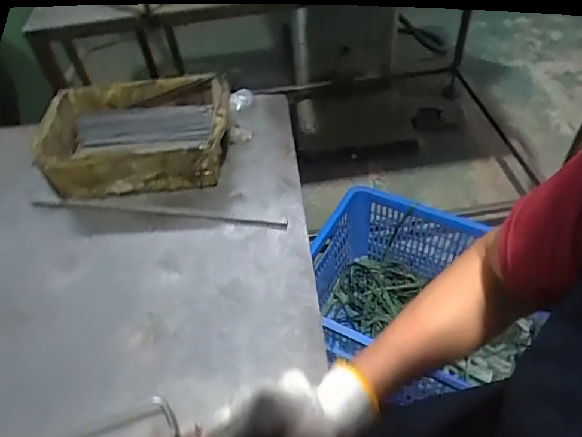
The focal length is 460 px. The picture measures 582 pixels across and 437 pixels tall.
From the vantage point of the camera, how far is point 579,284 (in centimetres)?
26.9

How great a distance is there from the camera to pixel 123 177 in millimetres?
605

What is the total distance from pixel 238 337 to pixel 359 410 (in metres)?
0.170

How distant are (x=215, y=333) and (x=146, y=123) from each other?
0.332 m

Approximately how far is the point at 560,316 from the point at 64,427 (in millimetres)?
438

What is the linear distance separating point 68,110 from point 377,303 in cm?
86.1

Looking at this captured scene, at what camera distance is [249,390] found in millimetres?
449

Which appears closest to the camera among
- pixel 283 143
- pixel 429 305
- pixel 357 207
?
pixel 429 305

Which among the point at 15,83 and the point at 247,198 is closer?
the point at 247,198

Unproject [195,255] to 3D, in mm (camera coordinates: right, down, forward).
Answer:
(-114, 44, 543)

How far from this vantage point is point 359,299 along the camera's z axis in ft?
4.069

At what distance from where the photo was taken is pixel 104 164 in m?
0.576

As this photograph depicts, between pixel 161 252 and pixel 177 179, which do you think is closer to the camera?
pixel 161 252

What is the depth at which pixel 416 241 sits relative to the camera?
4.089ft

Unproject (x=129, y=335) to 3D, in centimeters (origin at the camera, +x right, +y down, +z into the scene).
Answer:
(-17.2, 12.5, 48.7)

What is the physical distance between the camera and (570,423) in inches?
10.25

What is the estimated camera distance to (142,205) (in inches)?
24.23

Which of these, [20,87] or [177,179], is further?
[20,87]

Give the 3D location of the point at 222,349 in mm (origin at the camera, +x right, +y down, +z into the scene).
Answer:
(-71, 136, 475)

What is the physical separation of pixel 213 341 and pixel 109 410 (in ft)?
0.388

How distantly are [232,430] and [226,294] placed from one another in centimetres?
21.0

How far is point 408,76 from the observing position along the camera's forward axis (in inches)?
58.21

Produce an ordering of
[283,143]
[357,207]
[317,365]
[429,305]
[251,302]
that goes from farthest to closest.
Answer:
1. [357,207]
2. [283,143]
3. [251,302]
4. [317,365]
5. [429,305]
